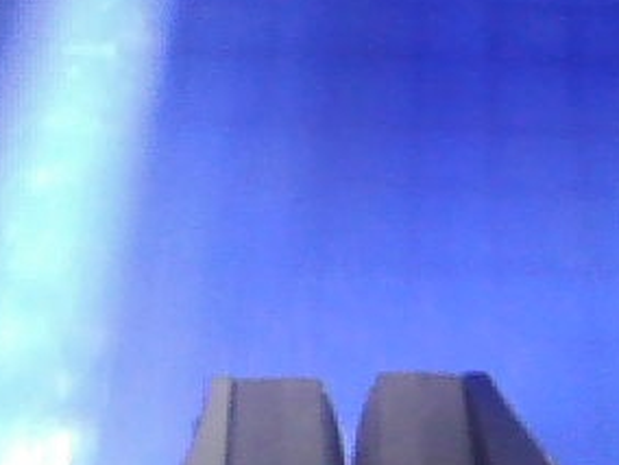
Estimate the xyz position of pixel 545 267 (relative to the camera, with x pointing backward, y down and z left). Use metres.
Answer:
(-0.393, 0.013, -0.086)

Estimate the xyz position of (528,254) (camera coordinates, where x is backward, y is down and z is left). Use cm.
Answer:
(-39.6, 0.8, -8.1)

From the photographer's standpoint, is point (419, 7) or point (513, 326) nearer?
point (513, 326)

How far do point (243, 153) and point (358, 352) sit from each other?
0.095 meters

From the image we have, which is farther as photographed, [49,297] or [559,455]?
[49,297]

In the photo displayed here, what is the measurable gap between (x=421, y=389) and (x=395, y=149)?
31.6 centimetres

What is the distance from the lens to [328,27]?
0.453 m

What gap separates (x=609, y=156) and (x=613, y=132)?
11 mm

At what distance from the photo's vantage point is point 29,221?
41.4cm

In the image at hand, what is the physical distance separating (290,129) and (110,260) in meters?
0.087

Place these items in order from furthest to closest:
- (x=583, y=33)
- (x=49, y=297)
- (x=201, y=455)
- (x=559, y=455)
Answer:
1. (x=583, y=33)
2. (x=49, y=297)
3. (x=559, y=455)
4. (x=201, y=455)

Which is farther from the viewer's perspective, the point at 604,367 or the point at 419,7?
the point at 419,7

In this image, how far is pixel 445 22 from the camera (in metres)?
0.451

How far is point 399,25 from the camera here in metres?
0.452

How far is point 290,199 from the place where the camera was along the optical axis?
41.3 cm

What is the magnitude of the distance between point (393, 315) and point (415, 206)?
46 millimetres

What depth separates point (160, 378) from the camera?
1.254 feet

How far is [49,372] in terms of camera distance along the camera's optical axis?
0.385 m

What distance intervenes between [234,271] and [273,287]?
0.016 meters

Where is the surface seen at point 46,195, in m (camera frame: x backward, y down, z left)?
(-0.419, -0.015, 0.101)

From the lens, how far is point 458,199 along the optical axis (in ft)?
1.342

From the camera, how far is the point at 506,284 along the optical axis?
39.0 centimetres

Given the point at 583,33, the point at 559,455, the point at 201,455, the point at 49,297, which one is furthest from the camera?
the point at 583,33
